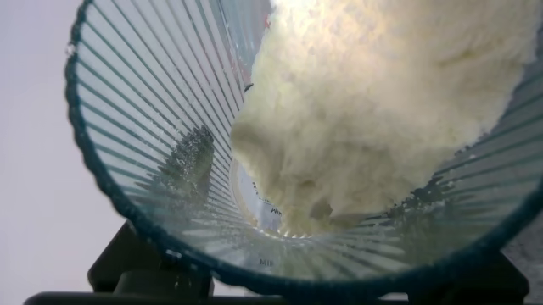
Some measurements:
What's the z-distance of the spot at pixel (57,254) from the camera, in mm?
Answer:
340
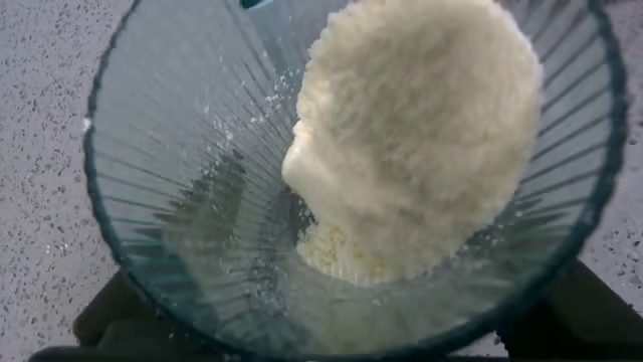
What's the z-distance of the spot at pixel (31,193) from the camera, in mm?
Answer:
197
